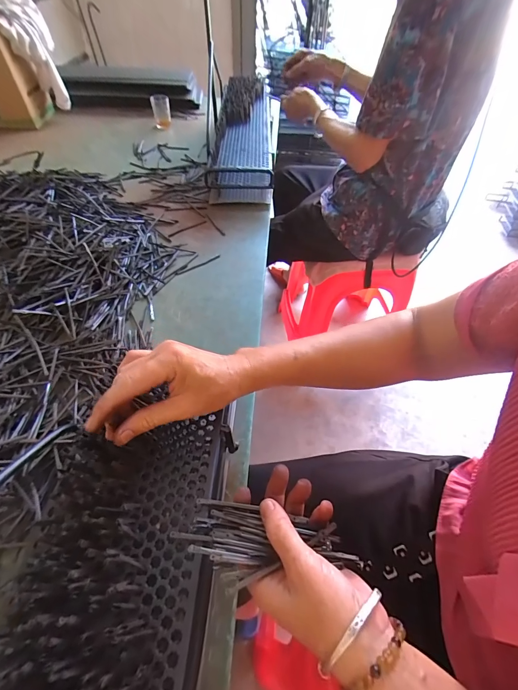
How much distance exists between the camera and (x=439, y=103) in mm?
554

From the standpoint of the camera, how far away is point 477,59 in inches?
20.63

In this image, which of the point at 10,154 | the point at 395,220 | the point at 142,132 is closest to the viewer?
the point at 395,220

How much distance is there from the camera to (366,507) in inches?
14.61

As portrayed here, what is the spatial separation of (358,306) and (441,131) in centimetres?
85.4

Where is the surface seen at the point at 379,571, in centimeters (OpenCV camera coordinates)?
(12.9, 24.2, 33.6)

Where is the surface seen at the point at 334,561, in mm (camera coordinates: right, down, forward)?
(60, 171, 249)

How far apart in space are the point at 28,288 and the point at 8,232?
0.186 meters

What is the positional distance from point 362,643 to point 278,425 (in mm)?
813

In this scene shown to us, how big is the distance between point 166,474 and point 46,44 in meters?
1.321

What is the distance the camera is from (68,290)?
504 millimetres

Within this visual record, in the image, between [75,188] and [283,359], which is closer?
[283,359]

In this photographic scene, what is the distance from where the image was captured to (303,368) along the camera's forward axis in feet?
1.037

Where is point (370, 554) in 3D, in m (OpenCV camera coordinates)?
(0.122, 0.231, 0.347)

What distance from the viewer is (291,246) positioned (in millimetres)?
841

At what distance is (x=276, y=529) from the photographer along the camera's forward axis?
0.778 feet

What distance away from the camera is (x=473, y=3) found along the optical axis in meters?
0.458

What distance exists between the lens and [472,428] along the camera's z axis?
104.2cm

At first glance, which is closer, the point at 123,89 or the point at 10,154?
the point at 10,154

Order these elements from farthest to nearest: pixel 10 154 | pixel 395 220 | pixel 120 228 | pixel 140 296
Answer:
pixel 10 154 → pixel 395 220 → pixel 120 228 → pixel 140 296

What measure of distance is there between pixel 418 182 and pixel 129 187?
688mm

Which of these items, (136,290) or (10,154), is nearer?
(136,290)

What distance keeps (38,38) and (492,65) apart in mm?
1176
